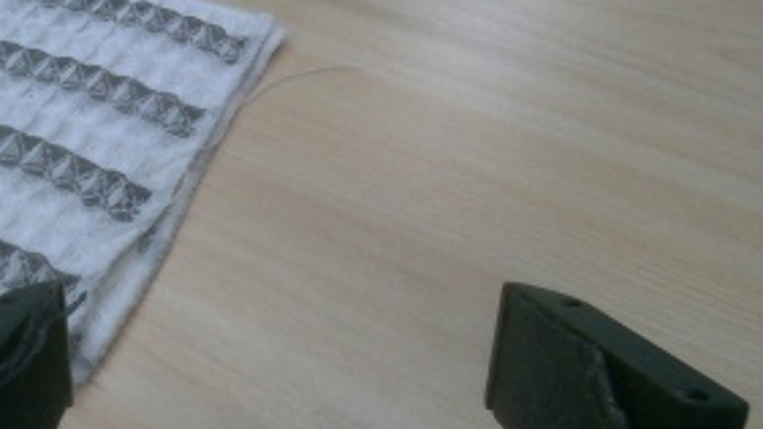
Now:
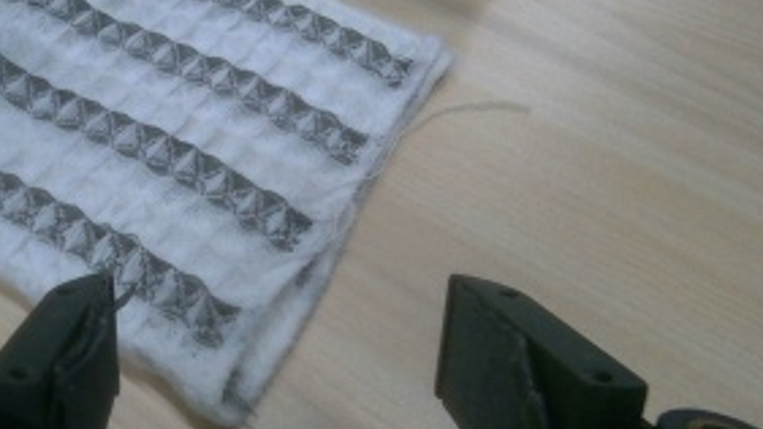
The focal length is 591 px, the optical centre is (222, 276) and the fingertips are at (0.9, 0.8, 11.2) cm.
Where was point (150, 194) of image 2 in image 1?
[0, 186]
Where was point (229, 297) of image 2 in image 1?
[70, 268]
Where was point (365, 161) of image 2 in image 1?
[201, 132]
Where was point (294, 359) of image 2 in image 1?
[138, 318]
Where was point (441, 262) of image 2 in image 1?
[277, 214]
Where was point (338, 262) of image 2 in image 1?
[179, 226]
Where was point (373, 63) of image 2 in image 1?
[213, 45]
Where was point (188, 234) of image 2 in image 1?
[34, 218]
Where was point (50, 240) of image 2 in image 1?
out of view
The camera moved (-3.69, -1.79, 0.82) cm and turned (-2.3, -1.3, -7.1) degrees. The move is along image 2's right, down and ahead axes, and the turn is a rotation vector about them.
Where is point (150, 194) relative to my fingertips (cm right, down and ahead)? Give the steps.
In image 1: (0, 186)
Lens distortion: small
Corrected for the turn = (0, 186) rotated by (2.3, 1.3, 7.1) degrees = (28, 136)
Shift in x = 28 - 150 = -122 px
Pixels from centre = 28 - 222 = -194 px
Depth = (focal length * move right - pixels from centre * move ahead) / shift = (591 * (-3.69) - (-194) * 0.82) / (-122) = (-2180.79 - (-159.08)) / (-122) = -2021.71 / (-122) = 16.6 cm
Right of the camera = (x - centre x) * depth / focal length = (150 - 222) * 16.6 / 591 = -2.0 cm
Down from the camera = (y - centre y) * depth / focal length = (194 - 276) * 16.6 / 591 = -2.3 cm
From the fingertips = (right, down, depth) - fingertips = (-2.0, -2.3, 16.6) - (0.9, 0.8, 11.2) = (-2.9, -3.1, 5.4) cm
Between the fingers? no
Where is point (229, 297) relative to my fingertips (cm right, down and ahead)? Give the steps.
In image 1: (70, 268)
Lens distortion: small
Corrected for the turn = (70, 268) rotated by (2.3, 1.3, 7.1) degrees = (88, 227)
Shift in x = 88 - 229 = -141 px
Pixels from centre = 88 - 222 = -134 px
Depth = (focal length * move right - pixels from centre * move ahead) / shift = (591 * (-3.69) - (-134) * 0.82) / (-141) = (-2180.79 - (-109.88)) / (-141) = -2070.91 / (-141) = 14.7 cm
Right of the camera = (x - centre x) * depth / focal length = (229 - 222) * 14.7 / 591 = 0.2 cm
Down from the camera = (y - centre y) * depth / focal length = (297 - 276) * 14.7 / 591 = 0.5 cm
From the fingertips = (right, down, depth) - fingertips = (0.2, 0.5, 14.7) - (0.9, 0.8, 11.2) = (-0.7, -0.3, 3.5) cm
Between the fingers? no
